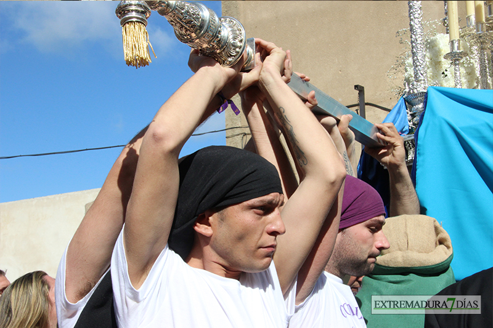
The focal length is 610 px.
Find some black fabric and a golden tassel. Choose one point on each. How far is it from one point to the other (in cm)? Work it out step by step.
Black fabric: at (217, 186), depth ≈ 147.1 cm
Golden tassel: at (136, 44), depth ≈ 134.5 cm
Offset across the image ≈ 36.0 cm
Depth offset = 147.1 − 134.5 = 12.6 cm
Straight-line distance = √(offset across the image² + depth offset²) = √(36.0² + 12.6²) = 38.1 cm
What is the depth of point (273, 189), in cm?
152.7
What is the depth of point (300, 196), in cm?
165.8
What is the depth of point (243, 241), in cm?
149.6
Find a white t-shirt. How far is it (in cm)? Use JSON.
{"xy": [196, 296], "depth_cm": 143.8}
